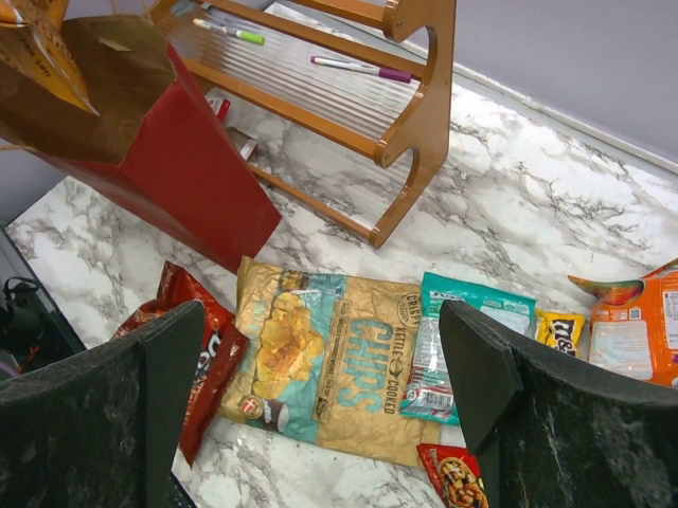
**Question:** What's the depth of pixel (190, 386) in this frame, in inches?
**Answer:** 5.2 in

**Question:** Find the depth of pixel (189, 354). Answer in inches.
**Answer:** 5.2 in

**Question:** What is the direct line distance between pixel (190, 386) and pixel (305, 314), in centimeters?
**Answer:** 40.1 cm

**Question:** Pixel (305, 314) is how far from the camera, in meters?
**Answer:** 0.532 m

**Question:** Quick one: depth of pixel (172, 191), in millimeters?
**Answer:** 442 mm

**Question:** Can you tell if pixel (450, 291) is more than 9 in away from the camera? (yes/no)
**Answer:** Yes

